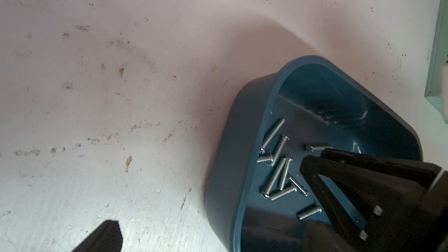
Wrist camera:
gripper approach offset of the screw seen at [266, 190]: 10.1 cm
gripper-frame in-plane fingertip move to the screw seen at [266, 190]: 5.6 cm right, 8.1 cm down
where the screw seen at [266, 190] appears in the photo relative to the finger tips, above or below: above
